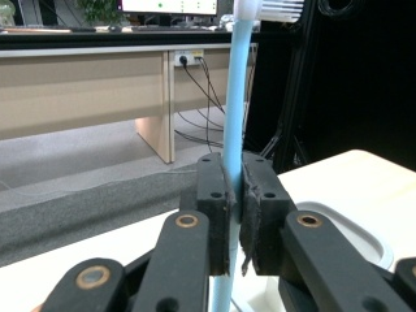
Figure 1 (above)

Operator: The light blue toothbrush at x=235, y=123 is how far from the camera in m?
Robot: 0.094
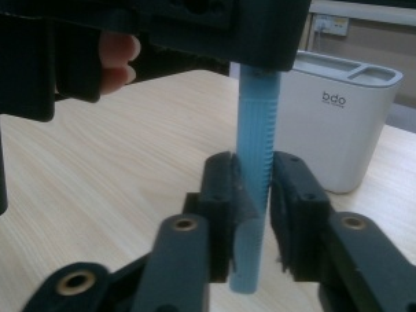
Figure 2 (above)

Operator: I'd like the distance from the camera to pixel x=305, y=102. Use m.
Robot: 0.267
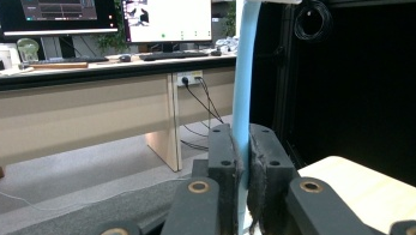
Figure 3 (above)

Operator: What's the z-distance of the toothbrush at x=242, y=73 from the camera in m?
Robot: 0.093
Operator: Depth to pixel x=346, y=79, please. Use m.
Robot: 1.154
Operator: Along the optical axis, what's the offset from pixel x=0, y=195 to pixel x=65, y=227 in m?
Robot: -0.268
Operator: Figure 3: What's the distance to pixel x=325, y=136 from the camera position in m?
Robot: 1.307
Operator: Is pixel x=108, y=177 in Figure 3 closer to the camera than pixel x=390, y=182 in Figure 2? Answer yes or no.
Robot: no
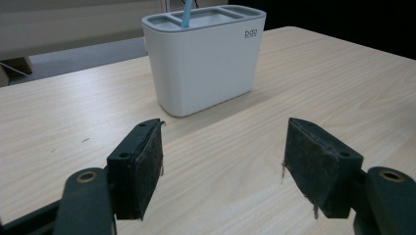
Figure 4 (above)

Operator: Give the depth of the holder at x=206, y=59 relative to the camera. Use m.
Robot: 0.242
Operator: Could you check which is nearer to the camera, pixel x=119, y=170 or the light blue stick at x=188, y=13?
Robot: pixel x=119, y=170
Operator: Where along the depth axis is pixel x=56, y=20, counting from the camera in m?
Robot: 1.206
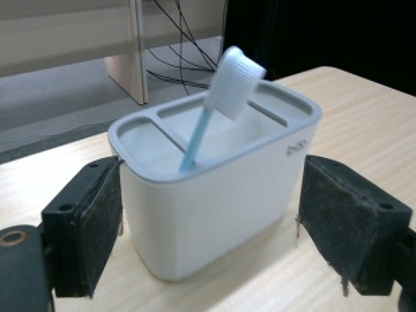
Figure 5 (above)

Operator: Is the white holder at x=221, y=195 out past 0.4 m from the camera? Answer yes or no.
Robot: no
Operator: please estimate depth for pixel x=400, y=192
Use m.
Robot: 0.322
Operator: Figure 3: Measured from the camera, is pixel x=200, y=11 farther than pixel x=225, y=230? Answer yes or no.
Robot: yes
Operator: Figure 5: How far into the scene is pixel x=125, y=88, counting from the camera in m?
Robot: 1.859
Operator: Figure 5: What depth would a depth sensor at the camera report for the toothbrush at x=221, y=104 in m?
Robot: 0.130
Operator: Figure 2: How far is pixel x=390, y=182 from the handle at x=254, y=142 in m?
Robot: 0.293
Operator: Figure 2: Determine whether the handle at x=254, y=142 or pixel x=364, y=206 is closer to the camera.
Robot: handle at x=254, y=142
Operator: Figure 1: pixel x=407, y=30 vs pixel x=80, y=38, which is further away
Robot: pixel x=407, y=30
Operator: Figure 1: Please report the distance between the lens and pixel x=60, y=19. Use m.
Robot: 1.617
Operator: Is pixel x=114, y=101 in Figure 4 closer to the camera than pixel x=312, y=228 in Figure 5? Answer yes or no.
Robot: no
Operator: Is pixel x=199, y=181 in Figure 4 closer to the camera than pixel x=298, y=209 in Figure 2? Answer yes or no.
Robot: no
